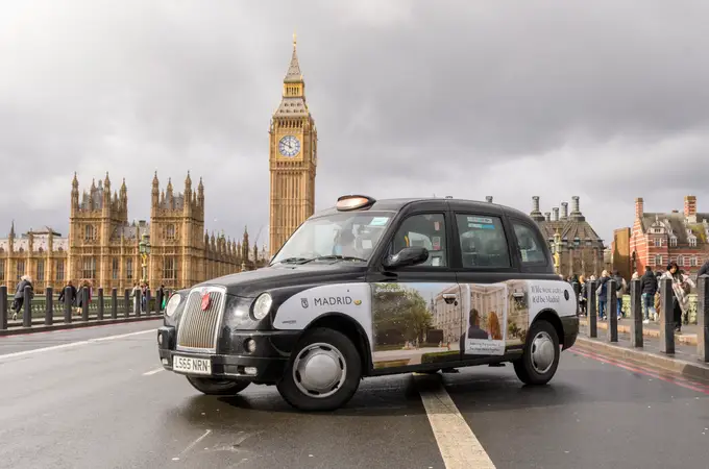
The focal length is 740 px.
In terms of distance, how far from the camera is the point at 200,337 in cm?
638

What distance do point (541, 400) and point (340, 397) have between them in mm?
2173

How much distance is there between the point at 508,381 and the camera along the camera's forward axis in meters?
8.76

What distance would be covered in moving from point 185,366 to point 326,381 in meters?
1.26

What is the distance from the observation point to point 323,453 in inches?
190

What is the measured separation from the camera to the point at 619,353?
43.4ft

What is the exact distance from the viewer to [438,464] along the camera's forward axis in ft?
15.0

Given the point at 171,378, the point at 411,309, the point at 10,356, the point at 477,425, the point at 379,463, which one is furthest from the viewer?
the point at 10,356

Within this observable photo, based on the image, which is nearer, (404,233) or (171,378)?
(404,233)

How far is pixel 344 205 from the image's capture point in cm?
760

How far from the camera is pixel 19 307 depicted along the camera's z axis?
87.4 ft

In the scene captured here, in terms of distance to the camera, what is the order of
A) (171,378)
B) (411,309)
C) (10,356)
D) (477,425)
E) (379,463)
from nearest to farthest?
(379,463), (477,425), (411,309), (171,378), (10,356)

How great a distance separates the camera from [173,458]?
4.70m

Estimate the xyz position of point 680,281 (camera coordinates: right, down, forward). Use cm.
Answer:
(926, 135, 2105)

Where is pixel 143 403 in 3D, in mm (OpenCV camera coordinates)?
(-1973, 1584, 6918)

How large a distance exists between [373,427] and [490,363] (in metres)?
2.40

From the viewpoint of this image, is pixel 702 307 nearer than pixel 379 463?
No

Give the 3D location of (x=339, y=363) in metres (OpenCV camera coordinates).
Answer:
(-0.13, 1.10, 6.35)

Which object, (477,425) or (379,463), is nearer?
(379,463)

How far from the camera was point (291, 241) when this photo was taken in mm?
7848

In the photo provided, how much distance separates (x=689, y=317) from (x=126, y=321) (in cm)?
2169

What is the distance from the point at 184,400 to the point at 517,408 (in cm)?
314

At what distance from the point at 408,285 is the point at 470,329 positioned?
97cm
